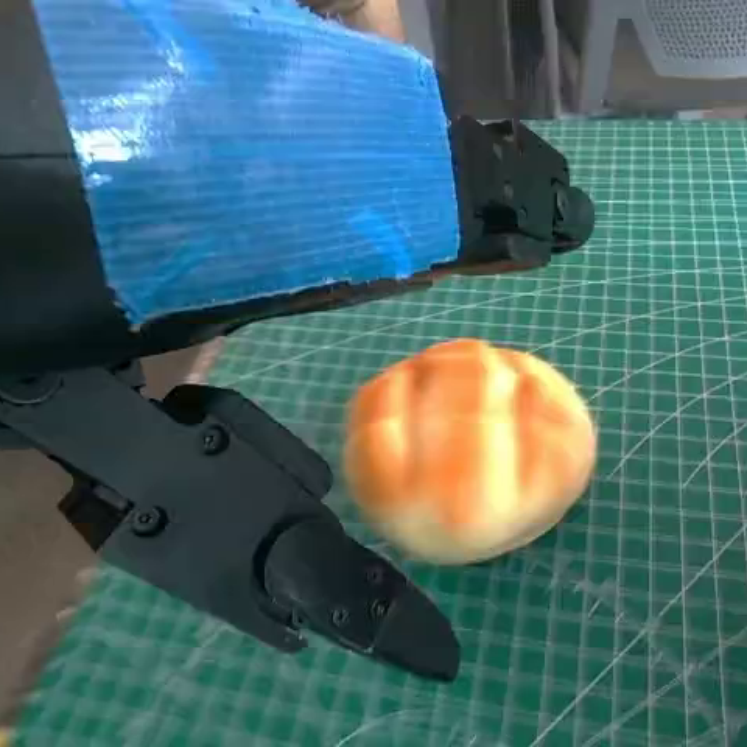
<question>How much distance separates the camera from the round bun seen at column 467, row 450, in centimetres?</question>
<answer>Maybe 16.7 cm.</answer>
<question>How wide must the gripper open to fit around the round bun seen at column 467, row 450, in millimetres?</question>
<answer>Something like 75 mm.</answer>
